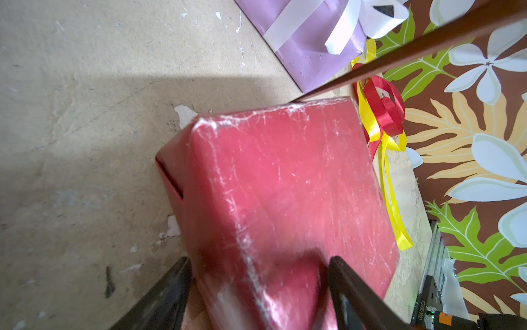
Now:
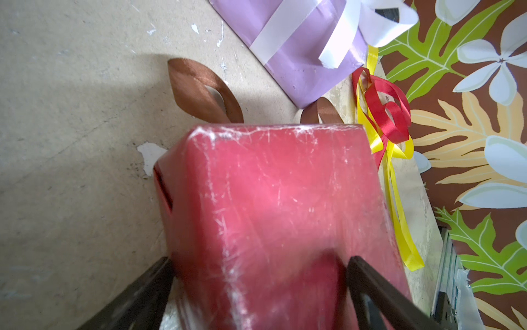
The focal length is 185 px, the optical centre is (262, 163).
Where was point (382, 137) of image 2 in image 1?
[379, 129]
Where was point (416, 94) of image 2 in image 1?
[410, 93]
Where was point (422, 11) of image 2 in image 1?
[418, 16]
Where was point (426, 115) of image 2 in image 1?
[419, 113]
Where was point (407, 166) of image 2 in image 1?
[401, 159]
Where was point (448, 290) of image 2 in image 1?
[435, 275]
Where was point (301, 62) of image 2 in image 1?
[308, 50]
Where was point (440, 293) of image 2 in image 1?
[427, 277]
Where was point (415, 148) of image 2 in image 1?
[408, 145]
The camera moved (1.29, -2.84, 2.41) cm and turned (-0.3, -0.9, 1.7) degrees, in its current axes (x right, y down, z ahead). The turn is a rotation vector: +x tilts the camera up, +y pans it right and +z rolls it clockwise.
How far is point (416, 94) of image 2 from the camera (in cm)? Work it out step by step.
In image 1: (410, 93)
Lens distortion: small
Without the rotation = (410, 93) rotated by (0.3, 0.9, -1.7) degrees = (413, 87)
Disparity in y = 87 - 94 = -7 px, too small to triangulate
Estimated depth ~ 48.1 cm
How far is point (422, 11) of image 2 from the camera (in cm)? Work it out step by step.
In image 1: (418, 16)
Lens distortion: small, but non-square pixels can throw off triangulation
Estimated depth ~ 43.3 cm
